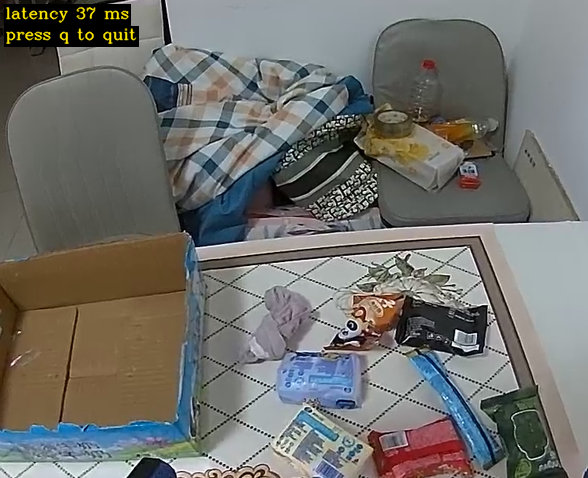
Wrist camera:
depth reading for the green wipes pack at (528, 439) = 449 millimeters.
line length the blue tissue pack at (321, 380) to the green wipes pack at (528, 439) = 245 millimeters.
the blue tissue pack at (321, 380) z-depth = 528 millimeters.
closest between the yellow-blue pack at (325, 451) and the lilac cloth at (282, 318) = The yellow-blue pack.
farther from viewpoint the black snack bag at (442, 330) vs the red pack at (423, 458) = The black snack bag.
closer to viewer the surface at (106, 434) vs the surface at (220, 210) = The surface at (106, 434).
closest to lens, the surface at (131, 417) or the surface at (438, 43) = The surface at (131, 417).
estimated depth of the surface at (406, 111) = 1299 millimeters.
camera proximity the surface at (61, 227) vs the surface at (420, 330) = The surface at (420, 330).
